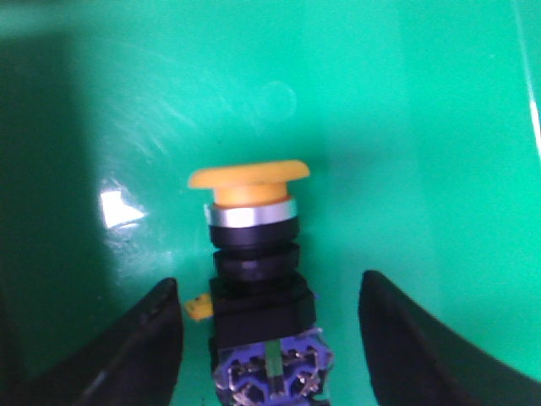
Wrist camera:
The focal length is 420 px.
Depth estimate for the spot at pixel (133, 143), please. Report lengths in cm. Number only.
14.6
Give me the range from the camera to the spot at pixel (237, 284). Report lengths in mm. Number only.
127
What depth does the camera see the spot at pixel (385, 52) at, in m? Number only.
0.167
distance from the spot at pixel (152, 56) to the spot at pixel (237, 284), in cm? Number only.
8.5
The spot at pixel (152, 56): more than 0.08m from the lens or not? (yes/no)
yes
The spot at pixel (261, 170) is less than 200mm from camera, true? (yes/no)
yes
